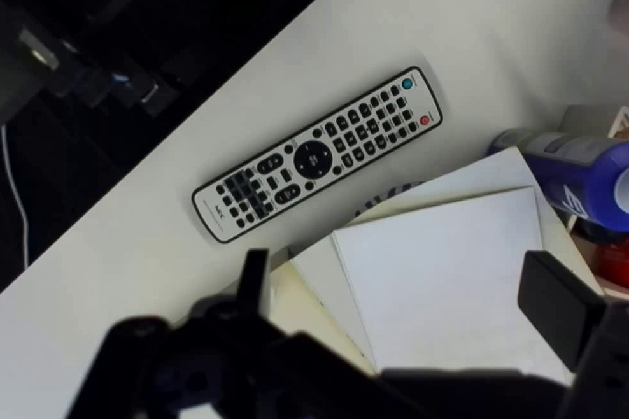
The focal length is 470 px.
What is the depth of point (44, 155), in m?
1.023
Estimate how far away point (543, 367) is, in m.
0.375
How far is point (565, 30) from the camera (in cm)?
37.7
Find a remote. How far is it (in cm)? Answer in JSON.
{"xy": [317, 154], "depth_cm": 37.6}
